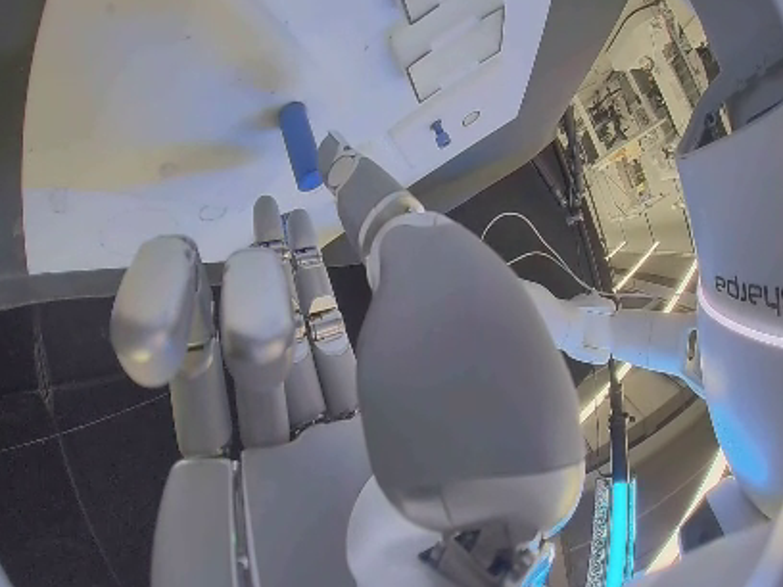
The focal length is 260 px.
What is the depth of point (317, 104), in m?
0.15
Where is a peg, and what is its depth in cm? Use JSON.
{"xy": [298, 144], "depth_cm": 12.7}
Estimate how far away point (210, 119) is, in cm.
12.1
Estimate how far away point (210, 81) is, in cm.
10.1
